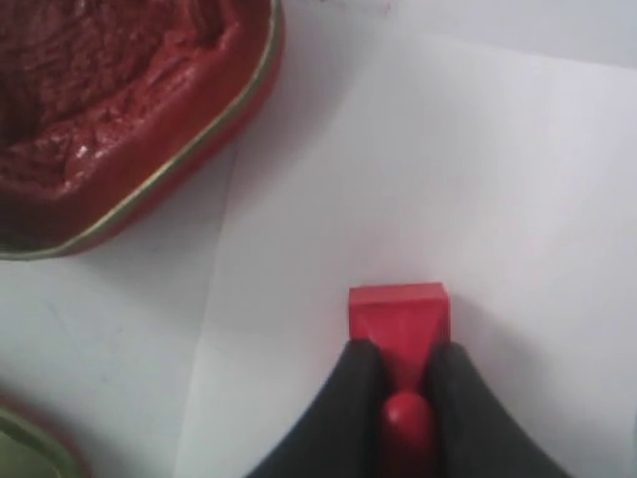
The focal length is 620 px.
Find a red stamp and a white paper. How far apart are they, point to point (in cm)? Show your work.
Red stamp: pixel (399, 318), depth ≈ 11.8 cm
White paper: pixel (526, 189), depth ≈ 15.4 cm
Gap in the image plane ≈ 4.2 cm
Depth gap = 15.4 − 11.8 = 3.6 cm
Straight-line distance = √(gap in the image plane² + depth gap²) = √(4.2² + 3.6²) = 5.5 cm
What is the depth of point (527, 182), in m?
0.153
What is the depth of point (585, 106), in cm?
15.4
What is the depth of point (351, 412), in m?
0.094
